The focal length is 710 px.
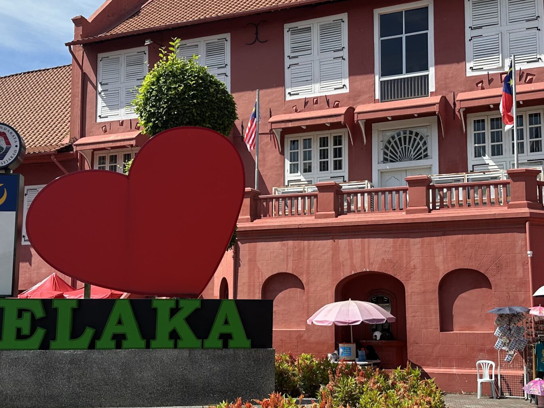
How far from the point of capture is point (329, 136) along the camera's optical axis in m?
21.1

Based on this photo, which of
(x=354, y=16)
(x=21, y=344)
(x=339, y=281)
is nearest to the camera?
(x=21, y=344)

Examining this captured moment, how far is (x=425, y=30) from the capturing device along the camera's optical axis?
20.4 metres

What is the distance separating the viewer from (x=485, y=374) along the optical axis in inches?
619

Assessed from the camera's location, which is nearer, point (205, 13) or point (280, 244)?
point (280, 244)

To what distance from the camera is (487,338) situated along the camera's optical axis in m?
16.2

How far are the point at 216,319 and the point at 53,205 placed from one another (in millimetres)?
2406

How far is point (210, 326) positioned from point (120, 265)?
4.57ft

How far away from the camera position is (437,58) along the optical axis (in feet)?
65.9

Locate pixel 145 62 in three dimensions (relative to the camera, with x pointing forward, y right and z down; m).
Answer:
(23.79, -4.11, -4.64)

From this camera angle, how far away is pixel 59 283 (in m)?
20.2

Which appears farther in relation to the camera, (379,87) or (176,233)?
(379,87)

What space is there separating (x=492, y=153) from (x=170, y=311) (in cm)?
1316

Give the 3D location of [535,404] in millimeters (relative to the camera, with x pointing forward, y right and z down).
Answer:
(14411, 5487, 4167)

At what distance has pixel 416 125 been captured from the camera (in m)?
20.0

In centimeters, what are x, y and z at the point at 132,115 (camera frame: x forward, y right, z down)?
(2377, -456, -290)

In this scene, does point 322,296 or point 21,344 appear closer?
point 21,344

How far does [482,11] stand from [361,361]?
10.4 meters

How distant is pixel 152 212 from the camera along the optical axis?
892 centimetres

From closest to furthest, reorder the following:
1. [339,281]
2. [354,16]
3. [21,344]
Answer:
[21,344]
[339,281]
[354,16]

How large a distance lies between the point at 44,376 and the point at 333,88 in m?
14.8

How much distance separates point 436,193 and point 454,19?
5794 millimetres

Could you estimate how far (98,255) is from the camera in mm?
8836
